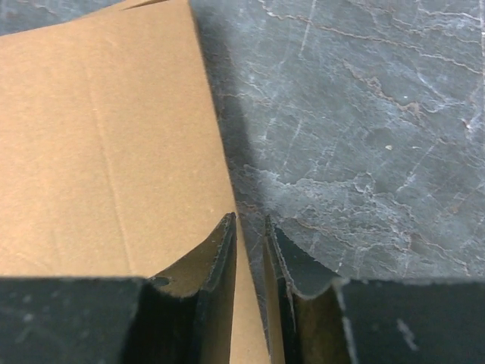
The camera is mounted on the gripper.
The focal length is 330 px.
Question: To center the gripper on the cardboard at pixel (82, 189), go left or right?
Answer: left

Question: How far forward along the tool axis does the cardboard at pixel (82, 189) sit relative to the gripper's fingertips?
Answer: 1.7cm

